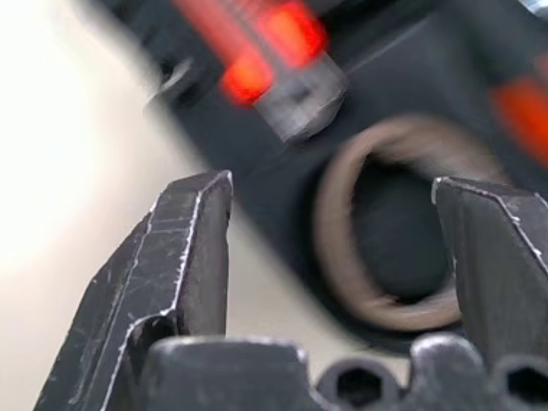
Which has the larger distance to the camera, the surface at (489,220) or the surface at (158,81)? The surface at (158,81).
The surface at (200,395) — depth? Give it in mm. 56 mm.
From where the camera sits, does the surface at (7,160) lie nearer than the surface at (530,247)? No.
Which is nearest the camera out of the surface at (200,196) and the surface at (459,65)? The surface at (200,196).
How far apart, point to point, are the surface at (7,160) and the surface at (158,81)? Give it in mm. 64 mm.
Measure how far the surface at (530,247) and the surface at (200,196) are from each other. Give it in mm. 45 mm.
